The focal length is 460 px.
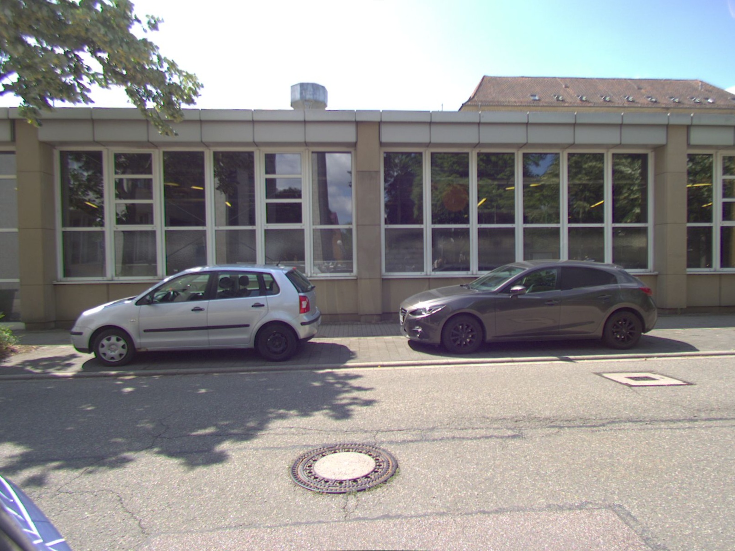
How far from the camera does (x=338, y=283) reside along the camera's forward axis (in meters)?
11.1

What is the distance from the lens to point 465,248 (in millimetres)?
12473

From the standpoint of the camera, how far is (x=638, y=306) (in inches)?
296

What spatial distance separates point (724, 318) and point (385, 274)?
24.5 feet

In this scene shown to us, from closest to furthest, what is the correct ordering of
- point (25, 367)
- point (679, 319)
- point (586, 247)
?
point (25, 367)
point (679, 319)
point (586, 247)

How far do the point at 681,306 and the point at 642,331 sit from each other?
16.3ft

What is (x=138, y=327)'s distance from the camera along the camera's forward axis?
6917 millimetres

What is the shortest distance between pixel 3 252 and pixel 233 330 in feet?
27.4

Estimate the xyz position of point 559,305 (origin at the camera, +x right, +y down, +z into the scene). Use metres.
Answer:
(3.10, 0.46, 7.29)

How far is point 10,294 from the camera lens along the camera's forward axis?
12.1 meters

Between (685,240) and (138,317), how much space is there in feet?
39.6

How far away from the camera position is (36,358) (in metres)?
7.37

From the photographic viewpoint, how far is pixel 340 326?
32.8 feet

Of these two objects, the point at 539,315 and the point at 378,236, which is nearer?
the point at 539,315

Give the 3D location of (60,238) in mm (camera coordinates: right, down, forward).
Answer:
(-7216, -853, 11016)

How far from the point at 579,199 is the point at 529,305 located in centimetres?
2666

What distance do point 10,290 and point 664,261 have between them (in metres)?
16.7

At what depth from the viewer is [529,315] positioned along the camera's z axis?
733 centimetres

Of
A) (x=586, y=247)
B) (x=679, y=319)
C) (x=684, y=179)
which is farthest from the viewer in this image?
(x=586, y=247)

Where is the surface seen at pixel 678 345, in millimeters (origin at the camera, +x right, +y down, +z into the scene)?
(4975, 1094, 7177)

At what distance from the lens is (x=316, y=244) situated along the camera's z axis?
11.2 meters

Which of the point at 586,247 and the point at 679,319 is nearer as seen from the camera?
the point at 679,319

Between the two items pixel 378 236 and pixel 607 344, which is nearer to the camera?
pixel 607 344
